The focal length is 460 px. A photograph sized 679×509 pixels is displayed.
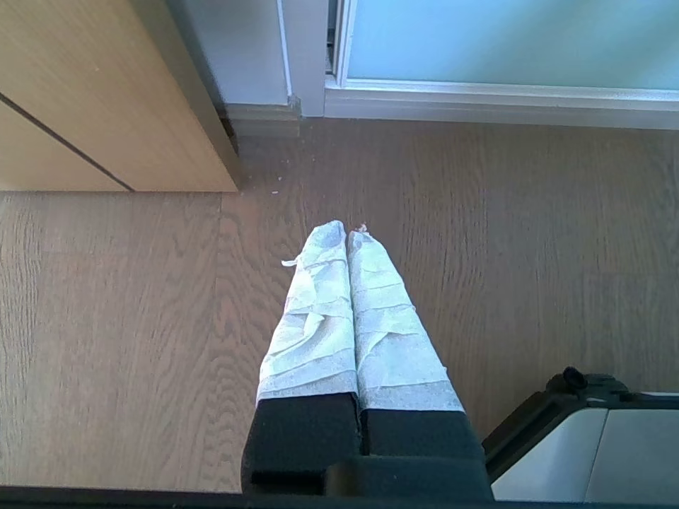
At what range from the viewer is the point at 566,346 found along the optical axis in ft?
2.204

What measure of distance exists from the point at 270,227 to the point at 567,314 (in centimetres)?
44.1

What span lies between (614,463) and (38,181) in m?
0.724

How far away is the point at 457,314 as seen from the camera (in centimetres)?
66.7

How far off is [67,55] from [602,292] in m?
0.707

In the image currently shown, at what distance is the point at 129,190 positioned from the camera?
2.071 ft

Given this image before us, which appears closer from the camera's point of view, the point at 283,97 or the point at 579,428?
the point at 579,428

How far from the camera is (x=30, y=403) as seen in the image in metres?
0.601

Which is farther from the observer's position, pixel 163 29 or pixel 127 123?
pixel 127 123

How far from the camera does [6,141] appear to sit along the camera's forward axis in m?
0.449

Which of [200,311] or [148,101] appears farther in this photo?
[200,311]

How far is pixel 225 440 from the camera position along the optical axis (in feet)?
2.015

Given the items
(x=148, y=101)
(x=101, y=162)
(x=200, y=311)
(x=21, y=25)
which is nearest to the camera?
(x=21, y=25)

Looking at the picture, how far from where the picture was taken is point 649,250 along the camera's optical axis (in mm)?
701

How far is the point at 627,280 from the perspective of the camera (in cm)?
69.2

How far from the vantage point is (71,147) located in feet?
1.538

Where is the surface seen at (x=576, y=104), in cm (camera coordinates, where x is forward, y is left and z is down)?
(66.8, -32.6, -20.8)

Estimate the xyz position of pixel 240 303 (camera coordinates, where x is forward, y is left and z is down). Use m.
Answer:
(0.644, 0.143, 0.070)

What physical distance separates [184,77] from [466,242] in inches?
18.17

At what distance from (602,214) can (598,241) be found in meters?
0.041

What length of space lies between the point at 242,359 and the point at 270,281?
116 mm

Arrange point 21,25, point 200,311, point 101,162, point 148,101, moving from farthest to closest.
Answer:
point 200,311 → point 101,162 → point 148,101 → point 21,25

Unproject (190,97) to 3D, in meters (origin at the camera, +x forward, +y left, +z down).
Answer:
(0.385, 0.128, -0.135)
